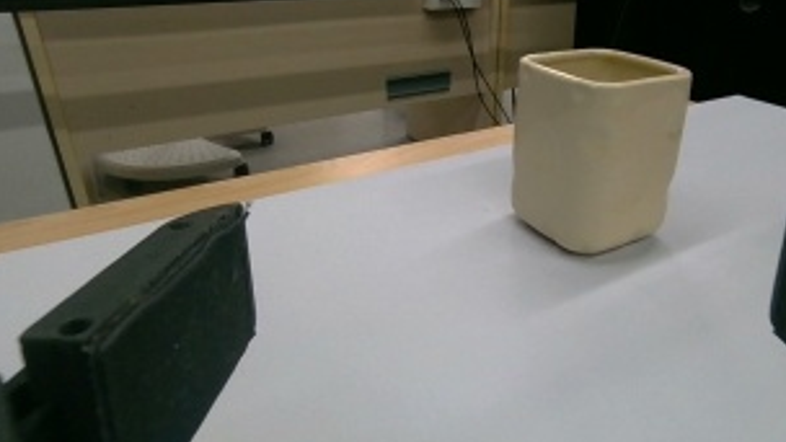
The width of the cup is 3.8 inches.
